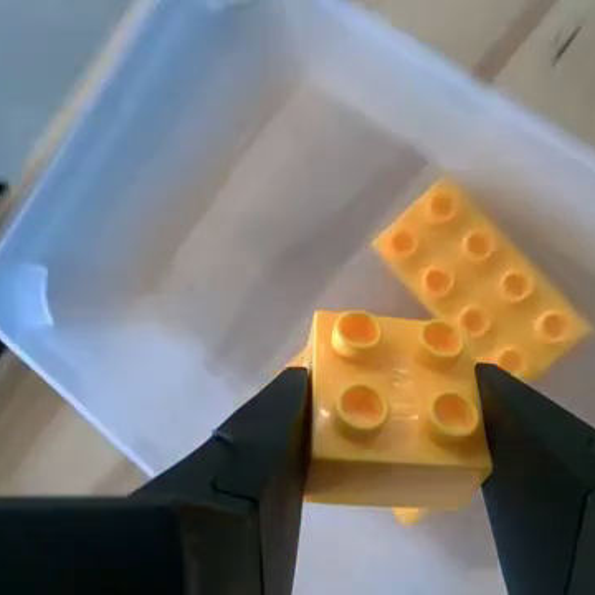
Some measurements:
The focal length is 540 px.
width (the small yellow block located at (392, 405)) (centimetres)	2.8
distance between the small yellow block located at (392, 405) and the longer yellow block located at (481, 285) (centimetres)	8.2
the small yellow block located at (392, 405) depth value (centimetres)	9.2
